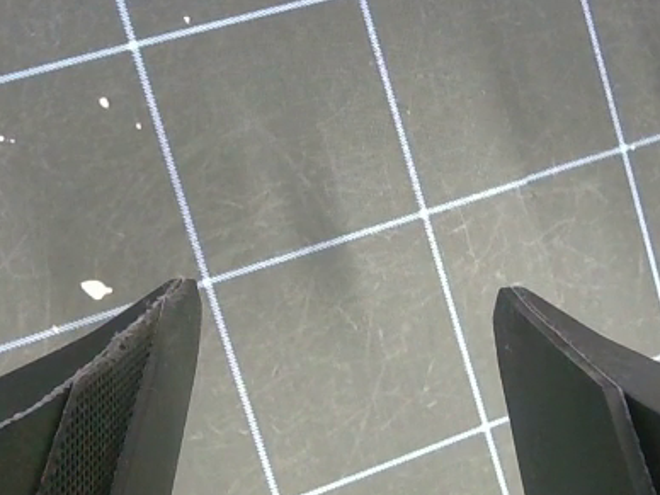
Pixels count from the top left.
Input: How far away does the spot at pixel (551, 119) sit from the point where this was shot, in metres?
Output: 0.321
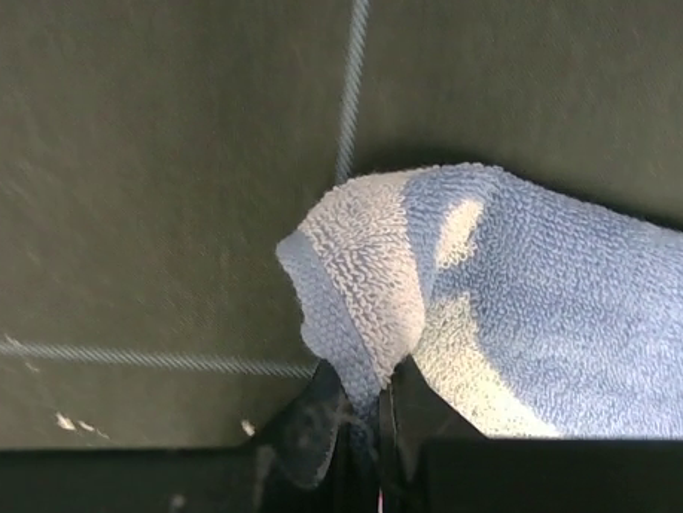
Input: How far away does the spot at pixel (180, 112) sit from the point where this was shot, in metres?
Output: 0.137
